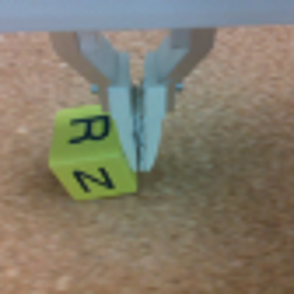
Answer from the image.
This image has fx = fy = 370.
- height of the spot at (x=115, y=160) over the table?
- roughly 3.4 cm
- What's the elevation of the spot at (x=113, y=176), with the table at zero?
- roughly 2.2 cm
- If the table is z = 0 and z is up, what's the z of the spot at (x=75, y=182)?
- roughly 2.0 cm
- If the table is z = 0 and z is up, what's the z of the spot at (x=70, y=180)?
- roughly 2.1 cm
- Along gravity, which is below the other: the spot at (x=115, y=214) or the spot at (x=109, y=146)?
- the spot at (x=115, y=214)
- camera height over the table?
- roughly 17.2 cm
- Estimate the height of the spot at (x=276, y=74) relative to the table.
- roughly 0.0 cm
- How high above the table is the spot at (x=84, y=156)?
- roughly 3.7 cm
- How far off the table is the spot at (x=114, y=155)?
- roughly 3.8 cm
